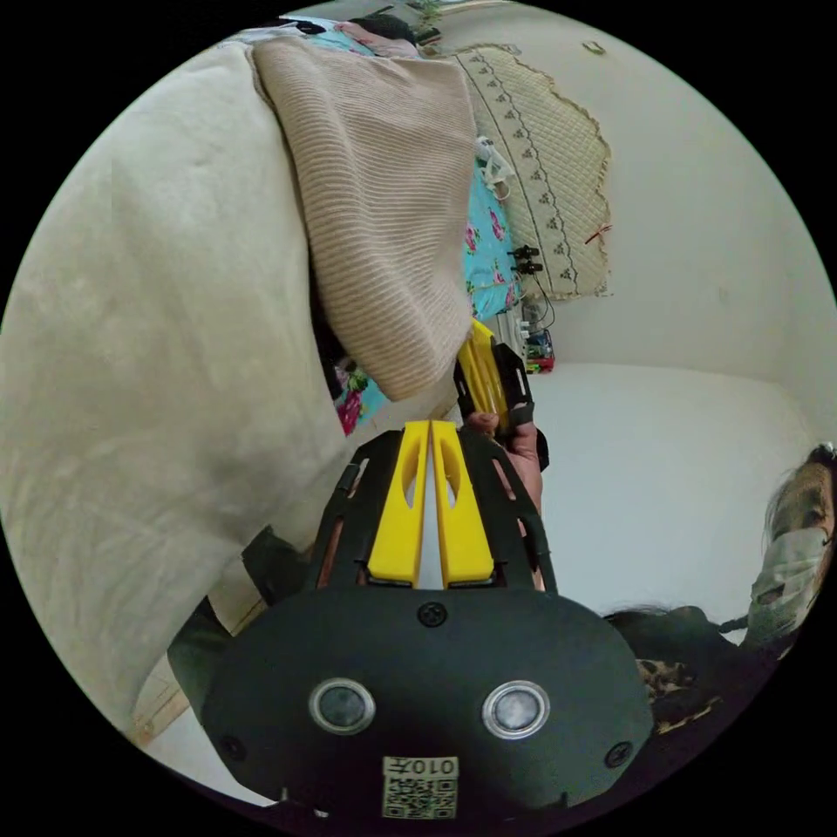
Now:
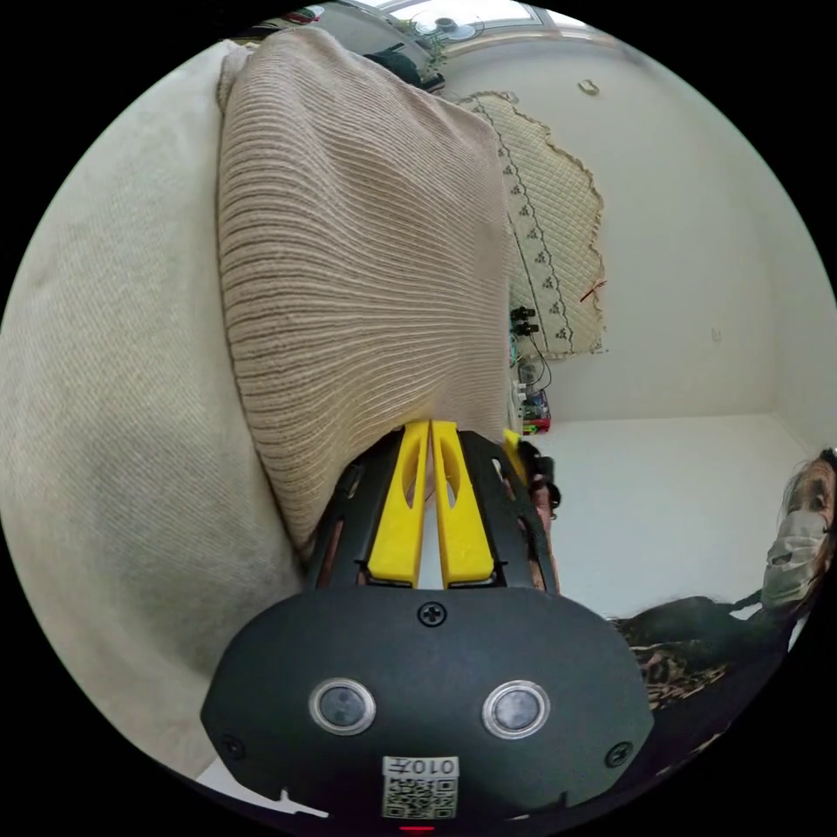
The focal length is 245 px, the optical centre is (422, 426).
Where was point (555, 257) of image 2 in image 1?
[560, 199]
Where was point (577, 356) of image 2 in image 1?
[582, 297]
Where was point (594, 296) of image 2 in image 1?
[599, 239]
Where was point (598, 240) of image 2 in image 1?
[604, 185]
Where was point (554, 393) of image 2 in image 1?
[557, 332]
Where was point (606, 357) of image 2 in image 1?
[610, 301]
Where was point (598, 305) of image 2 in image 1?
[603, 249]
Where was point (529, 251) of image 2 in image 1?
[533, 192]
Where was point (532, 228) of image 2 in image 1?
[535, 170]
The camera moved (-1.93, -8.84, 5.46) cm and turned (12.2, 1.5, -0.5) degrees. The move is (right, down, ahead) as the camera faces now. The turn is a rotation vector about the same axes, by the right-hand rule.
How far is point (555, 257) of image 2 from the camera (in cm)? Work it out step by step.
In image 1: (560, 199)
Lens distortion: too large to triangulate
Depth by eye ≈ 129.5 cm
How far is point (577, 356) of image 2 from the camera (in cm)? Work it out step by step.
In image 1: (582, 297)
Lens distortion: too large to triangulate
Depth by eye ≈ 166.6 cm
